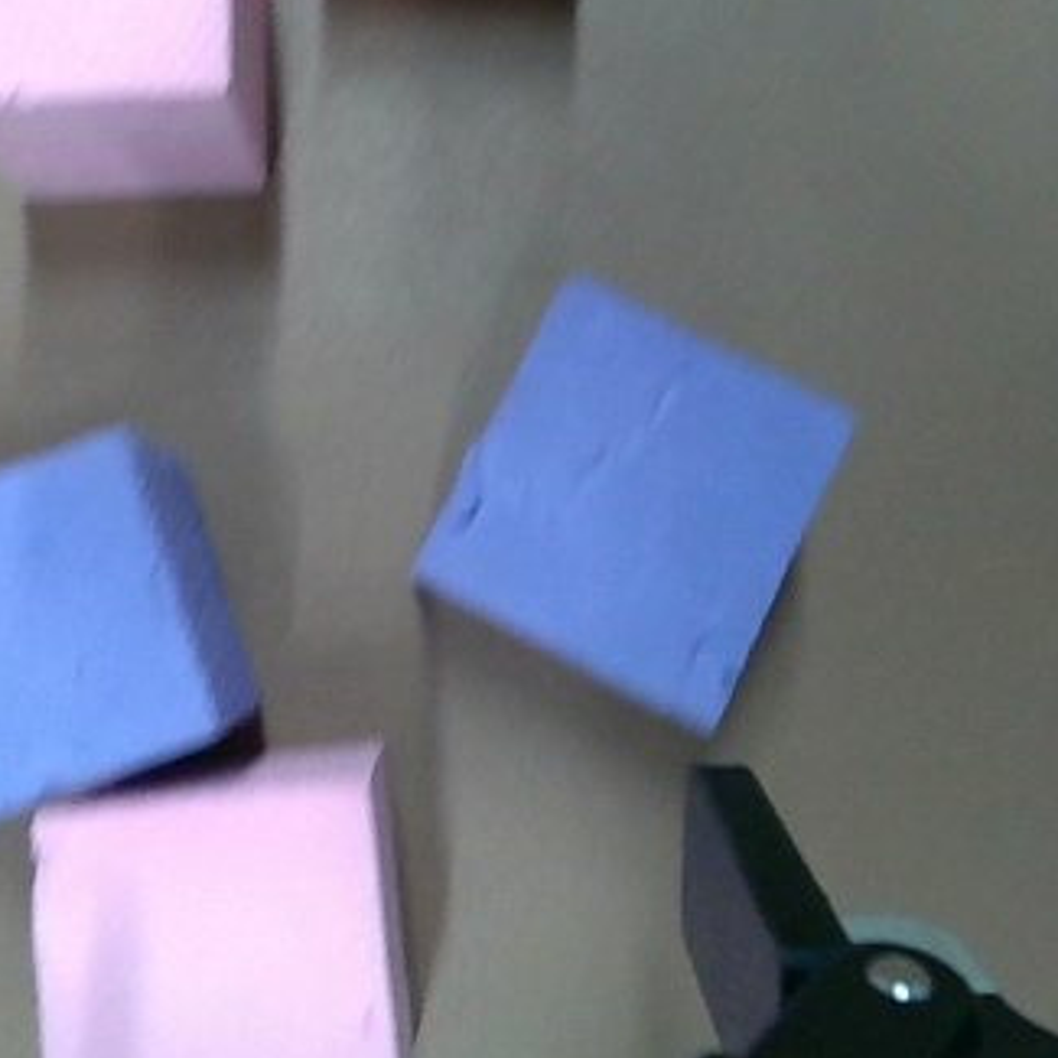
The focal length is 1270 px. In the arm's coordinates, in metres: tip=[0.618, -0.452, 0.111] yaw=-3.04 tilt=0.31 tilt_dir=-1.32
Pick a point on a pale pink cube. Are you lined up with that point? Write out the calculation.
Pale pink cube: pixel (219, 942)
Where the gripper would land: (352, 779)
Error right in the picture ≈ -0.023 m
Error up in the picture ≈ -0.027 m
Picture right, in the arm's axes = (cos(yaw), sin(yaw)) = (cos(-3.04), sin(-3.04)) = (-0.995, -0.101)
Picture up, in the arm's axes = (-sin(yaw), cos(yaw)) = (0.101, -0.995)
Move = error right * picture right + error up * picture up = -0.023 * (-0.995, -0.101) + (-0.027) * (0.101, -0.995) = (0.020, 0.029) m
Goal = tip + move = (0.618, -0.452) + (0.020, 0.029) = (0.638, -0.423) m
Distance to move = sqrt(0.020^2 + 0.029^2) = 0.035 m
Lined up (within 0.02 m)? 0.035 >= 0.02, so no
